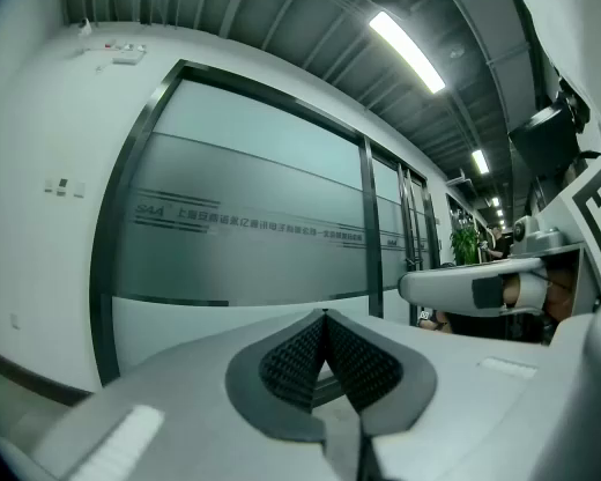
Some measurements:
**Question:** Which of the point at (180,295) and the point at (417,231) is at the front, depth-wise?
[A] the point at (417,231) [B] the point at (180,295)
**Answer:** B

**Question:** The point at (201,265) nearer to the lens than the point at (384,86)?
[A] Yes [B] No
**Answer:** A

**Question:** Where along the depth axis is the point at (461,125), counting from the camera?
[A] 1.747 metres [B] 2.712 metres
**Answer:** A

**Question:** what depth is the point at (249,295) at
[A] 0.656 metres [B] 1.110 metres
**Answer:** B

**Question:** So how far away from us is the point at (164,285) in this picture?
[A] 1.718 metres [B] 0.219 metres [C] 0.865 metres [D] 0.435 metres
**Answer:** C

